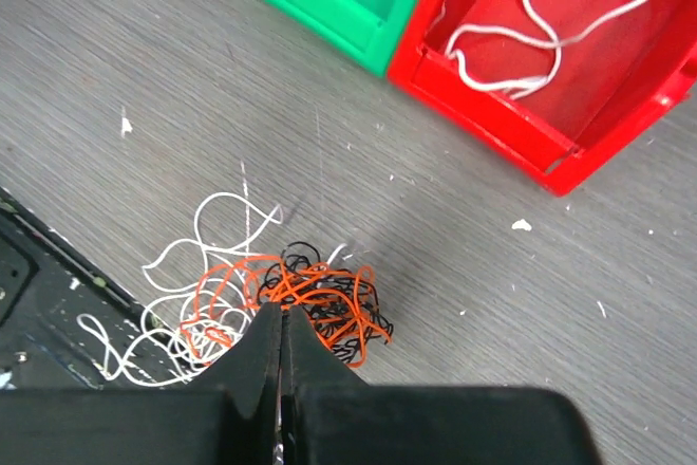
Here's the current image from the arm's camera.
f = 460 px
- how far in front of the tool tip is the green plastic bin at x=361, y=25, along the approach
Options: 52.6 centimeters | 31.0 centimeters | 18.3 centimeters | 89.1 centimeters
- 18.3 centimeters
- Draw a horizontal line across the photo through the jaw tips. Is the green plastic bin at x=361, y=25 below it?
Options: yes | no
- no
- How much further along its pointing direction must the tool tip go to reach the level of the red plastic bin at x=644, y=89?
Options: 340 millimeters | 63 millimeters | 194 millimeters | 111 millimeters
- 111 millimeters
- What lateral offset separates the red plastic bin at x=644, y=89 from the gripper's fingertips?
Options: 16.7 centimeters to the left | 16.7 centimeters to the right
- 16.7 centimeters to the right
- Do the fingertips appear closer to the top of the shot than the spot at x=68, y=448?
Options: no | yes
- yes
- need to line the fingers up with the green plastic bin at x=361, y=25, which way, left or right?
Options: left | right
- right
